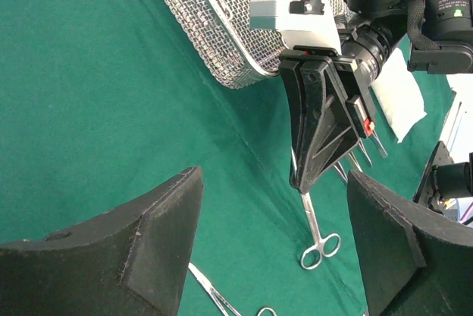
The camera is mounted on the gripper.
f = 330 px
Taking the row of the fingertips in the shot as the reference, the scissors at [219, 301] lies below it.
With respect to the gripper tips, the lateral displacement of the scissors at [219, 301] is 51mm to the left.
